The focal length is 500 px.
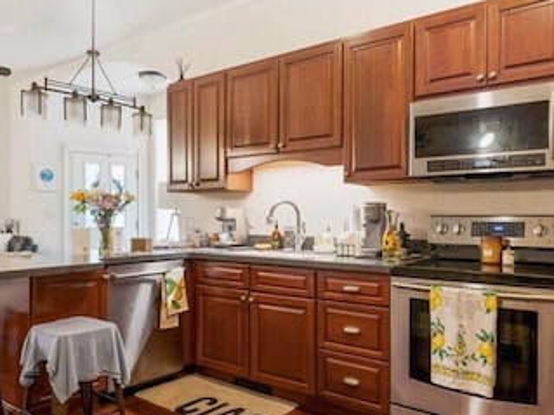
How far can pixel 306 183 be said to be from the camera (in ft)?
12.4

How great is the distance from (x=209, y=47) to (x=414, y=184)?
2.32m

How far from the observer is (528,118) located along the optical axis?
2.51m

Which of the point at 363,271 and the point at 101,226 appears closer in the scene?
the point at 363,271

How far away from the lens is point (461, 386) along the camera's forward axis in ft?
7.62

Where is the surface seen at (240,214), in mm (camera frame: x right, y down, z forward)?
(-305, 62, 4099)

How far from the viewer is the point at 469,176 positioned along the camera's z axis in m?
2.77

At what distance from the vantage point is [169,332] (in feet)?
11.3

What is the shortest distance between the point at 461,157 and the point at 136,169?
6268mm

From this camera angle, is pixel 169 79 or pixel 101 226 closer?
pixel 101 226

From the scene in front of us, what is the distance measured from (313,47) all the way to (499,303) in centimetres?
201

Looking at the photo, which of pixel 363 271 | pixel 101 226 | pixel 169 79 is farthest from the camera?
pixel 169 79

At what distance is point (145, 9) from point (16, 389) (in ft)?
10.8

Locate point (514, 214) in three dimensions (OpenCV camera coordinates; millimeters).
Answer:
(1327, 43, 2831)

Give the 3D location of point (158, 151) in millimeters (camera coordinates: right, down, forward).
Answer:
(-1675, -775, 7036)

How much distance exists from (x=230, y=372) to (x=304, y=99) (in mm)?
1912

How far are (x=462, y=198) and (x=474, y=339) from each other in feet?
3.35

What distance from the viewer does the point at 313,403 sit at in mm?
2988

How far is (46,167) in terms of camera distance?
6.82 meters

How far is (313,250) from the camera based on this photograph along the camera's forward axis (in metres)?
3.59

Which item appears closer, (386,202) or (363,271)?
(363,271)

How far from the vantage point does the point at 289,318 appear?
119 inches

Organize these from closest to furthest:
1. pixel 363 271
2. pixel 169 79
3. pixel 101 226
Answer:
pixel 363 271, pixel 101 226, pixel 169 79
